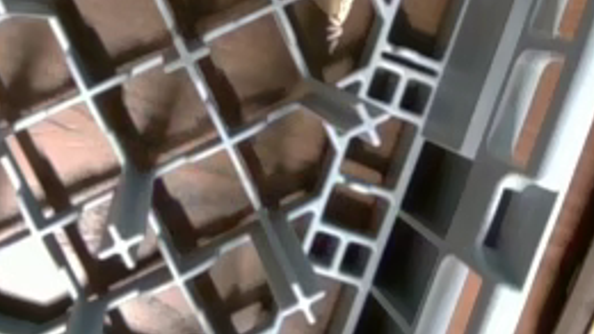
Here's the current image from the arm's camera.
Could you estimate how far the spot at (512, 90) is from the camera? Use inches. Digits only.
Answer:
9.8
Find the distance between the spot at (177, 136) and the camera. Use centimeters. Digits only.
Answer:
29.5
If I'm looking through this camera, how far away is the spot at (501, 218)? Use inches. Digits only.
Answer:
9.3
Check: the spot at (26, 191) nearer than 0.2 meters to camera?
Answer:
no
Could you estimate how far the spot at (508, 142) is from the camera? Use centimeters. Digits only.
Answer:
24.8
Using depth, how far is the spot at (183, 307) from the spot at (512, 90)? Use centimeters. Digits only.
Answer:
15.6
